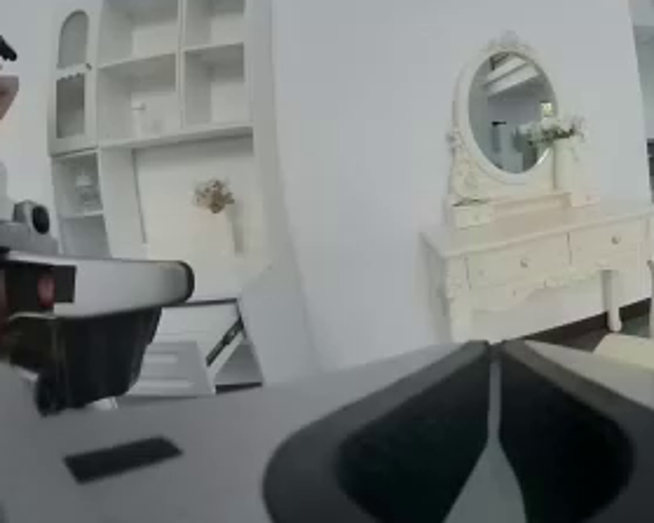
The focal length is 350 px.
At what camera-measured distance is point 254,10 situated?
127.9 cm

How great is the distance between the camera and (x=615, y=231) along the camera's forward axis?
3.375 feet

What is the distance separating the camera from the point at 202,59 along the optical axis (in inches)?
56.59

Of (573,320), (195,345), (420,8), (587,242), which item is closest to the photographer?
(195,345)

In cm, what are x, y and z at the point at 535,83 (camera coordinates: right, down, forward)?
(91.8, -81.8, 129.6)

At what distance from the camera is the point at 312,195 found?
1583 mm

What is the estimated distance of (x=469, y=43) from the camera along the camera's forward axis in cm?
129.7

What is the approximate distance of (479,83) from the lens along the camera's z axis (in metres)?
1.343

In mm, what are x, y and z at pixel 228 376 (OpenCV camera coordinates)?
(-360, 407, 1385)

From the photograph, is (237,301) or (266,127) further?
(266,127)

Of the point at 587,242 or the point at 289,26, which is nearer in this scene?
the point at 587,242

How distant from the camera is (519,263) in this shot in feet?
3.618

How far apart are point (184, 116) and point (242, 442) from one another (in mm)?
1558

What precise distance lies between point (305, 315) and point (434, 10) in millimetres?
1497

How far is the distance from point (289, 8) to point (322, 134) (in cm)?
60.2

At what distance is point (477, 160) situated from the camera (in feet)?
4.599

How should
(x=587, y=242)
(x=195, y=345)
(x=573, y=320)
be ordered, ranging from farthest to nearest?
(x=573, y=320) > (x=587, y=242) > (x=195, y=345)

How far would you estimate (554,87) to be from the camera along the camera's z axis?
127.2cm

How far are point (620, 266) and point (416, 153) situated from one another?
3.246ft

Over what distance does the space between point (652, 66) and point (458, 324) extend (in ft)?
17.341

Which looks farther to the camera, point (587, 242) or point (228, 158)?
point (228, 158)

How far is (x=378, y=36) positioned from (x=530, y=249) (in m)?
1.123

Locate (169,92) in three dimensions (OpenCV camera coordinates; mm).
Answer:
(-701, -646, 1469)
